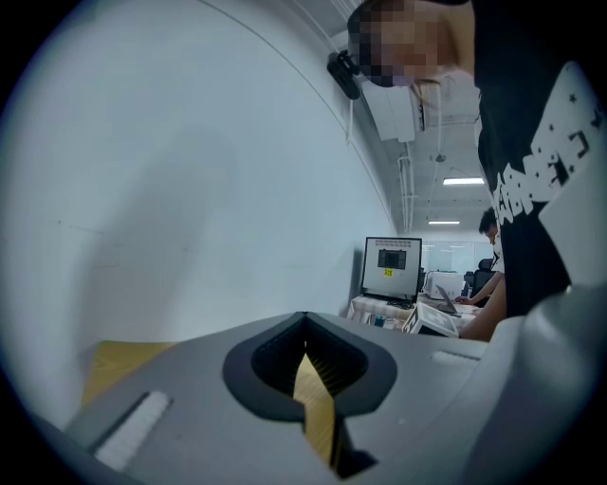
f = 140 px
Input: Work out which of the point at (182, 274) and the point at (347, 244) is closer to the camera.
Output: the point at (182, 274)
Input: 100 cm — is the point at (283, 254) closer than that to the camera? (yes/no)
Output: yes
Input: What is the distance between the camera and the point at (297, 244), in cm? A rough figure will do.
Output: 63 cm
Input: What's the range from the camera to the point at (193, 303), in cm? A rough figure will do.
Output: 31 cm
Input: What distance is the point at (416, 161) from the camera at, in cm? A rough figure will do.
Output: 268 cm
Input: Find the depth of the point at (334, 143). (in cm) A rough figure will do.
Output: 90 cm
